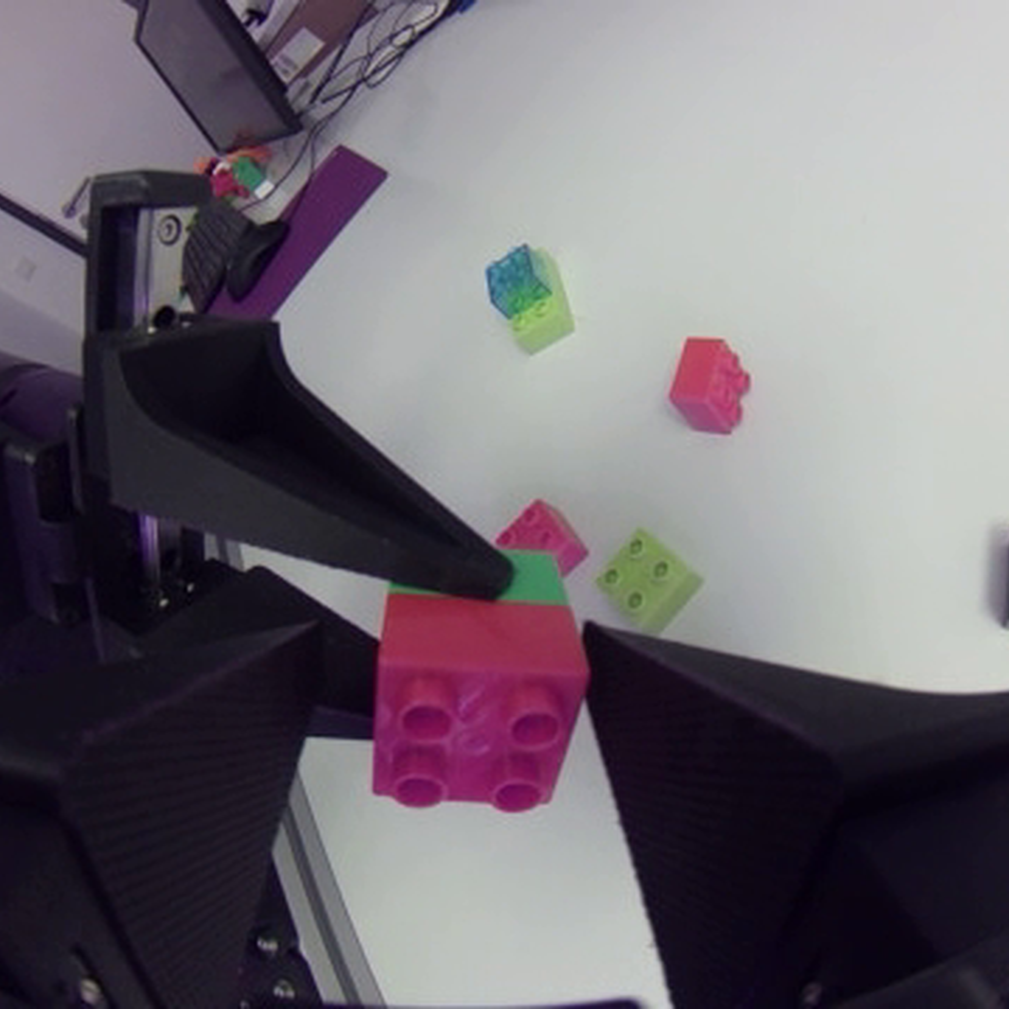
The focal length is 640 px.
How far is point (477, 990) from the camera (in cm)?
22.6
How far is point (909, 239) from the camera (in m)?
0.23
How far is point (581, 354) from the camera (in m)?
0.35
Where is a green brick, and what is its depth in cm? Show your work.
Pixel: (648, 584)
Edges: (623, 610), (673, 553)
Span in the image = sqrt((673 - 623)^2 + (610 - 553)^2) = 76 px
Physical span: about 3.0 cm
Depth = focal length * physical span / span in the image = 640 * 3.0 / 76 = 25.3 cm
